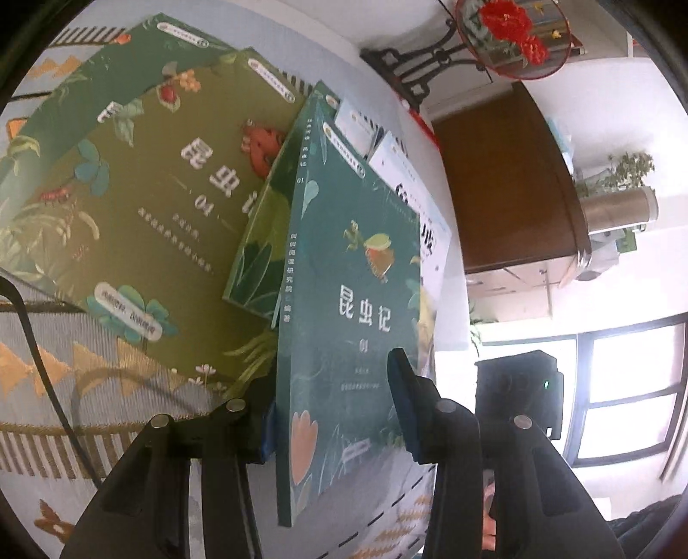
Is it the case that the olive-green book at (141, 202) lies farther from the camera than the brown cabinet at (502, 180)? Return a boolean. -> False
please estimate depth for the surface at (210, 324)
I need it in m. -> Roughly 0.108 meters.
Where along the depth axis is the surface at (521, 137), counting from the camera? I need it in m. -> Roughly 0.345 meters.
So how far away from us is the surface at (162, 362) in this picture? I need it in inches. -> Roughly 3.5 inches.
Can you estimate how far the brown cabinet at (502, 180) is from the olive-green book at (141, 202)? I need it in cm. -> Roughly 50.2 centimeters.
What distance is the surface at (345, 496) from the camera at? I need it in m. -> Roughly 0.155 meters.
